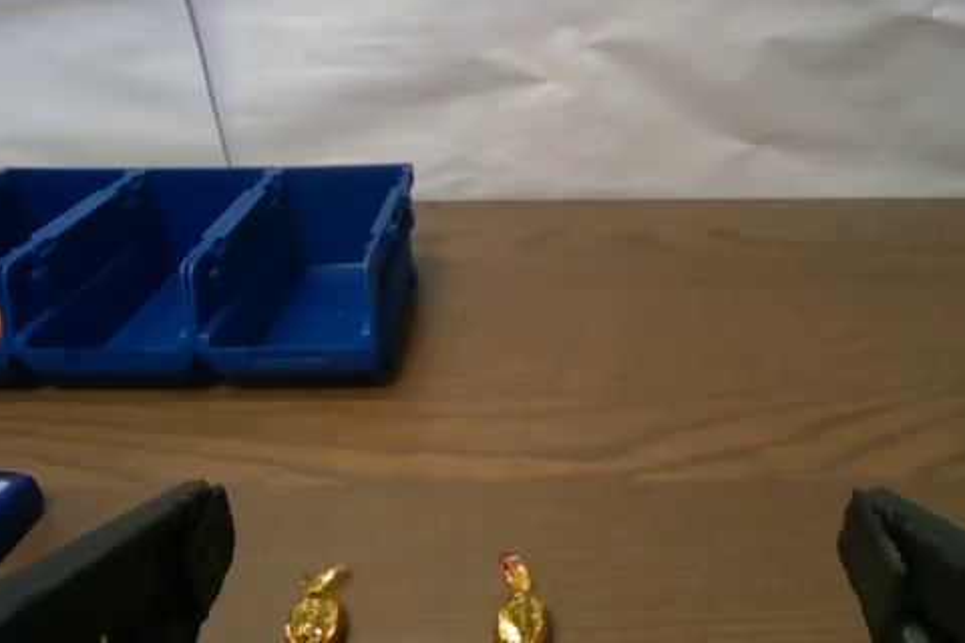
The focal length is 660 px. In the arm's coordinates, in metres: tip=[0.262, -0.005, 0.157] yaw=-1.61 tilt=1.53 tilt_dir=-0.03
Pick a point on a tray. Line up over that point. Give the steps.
Tray: at (306, 354)
Spot straight below the gripper: below the picture
Error right in the picture ≈ -0.137 m
Error up in the picture ≈ 0.219 m
Picture right, in the arm's axes = (cos(yaw), sin(yaw)) = (cos(-1.61), sin(-1.61)) = (-0.039, -0.999)
Picture up, in the arm's axes = (-sin(yaw), cos(yaw)) = (0.999, -0.039)
Move = error right * picture right + error up * picture up = -0.137 * (-0.039, -0.999) + 0.219 * (0.999, -0.039) = (0.224, 0.128) m
Goal = tip + move = (0.262, -0.005) + (0.224, 0.128) = (0.486, 0.123) m
Length of the move = sqrt(0.224^2 + 0.128^2) = 0.258 m
Already lined up (within 0.02 m)? 0.258 >= 0.02, so no
